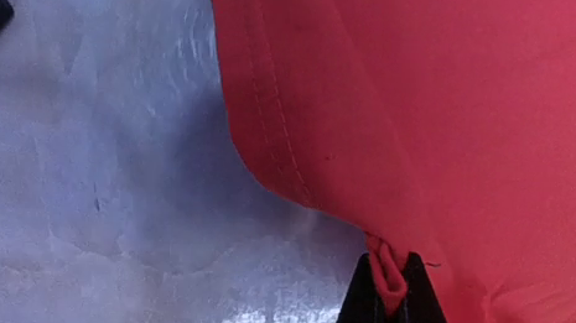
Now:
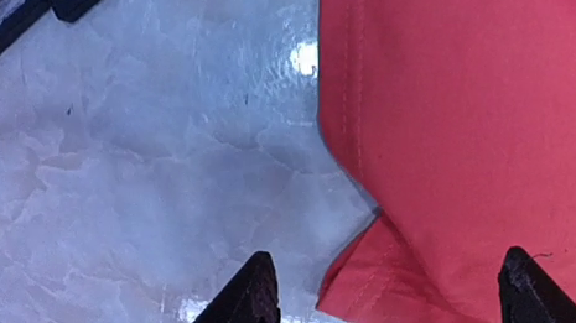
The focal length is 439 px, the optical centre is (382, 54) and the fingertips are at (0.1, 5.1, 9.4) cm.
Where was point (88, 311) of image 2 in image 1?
out of view
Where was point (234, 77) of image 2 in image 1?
[81, 181]
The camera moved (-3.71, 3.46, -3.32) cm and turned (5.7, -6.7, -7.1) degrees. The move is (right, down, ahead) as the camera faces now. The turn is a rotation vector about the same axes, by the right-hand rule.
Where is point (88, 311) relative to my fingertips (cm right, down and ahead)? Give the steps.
In image 1: out of view, so can't triangulate
Estimated depth ≈ 12.9 cm
Right of the camera ≈ -12.0 cm
Down from the camera ≈ 10.5 cm
From the fingertips = (right, down, depth) - fingertips = (-12.0, 10.5, 12.9) - (0.1, 5.1, 9.4) = (-12.1, 5.4, 3.5) cm
Is that point where the fingertips would close? no
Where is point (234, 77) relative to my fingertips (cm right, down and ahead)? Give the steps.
In image 1: (81, 181)
Lens distortion: too large to triangulate
Estimated depth ≈ 15.9 cm
Right of the camera ≈ -5.6 cm
Down from the camera ≈ 0.9 cm
From the fingertips = (right, down, depth) - fingertips = (-5.6, 0.9, 15.9) - (0.1, 5.1, 9.4) = (-5.7, -4.2, 6.5) cm
Is that point where the fingertips would close? no
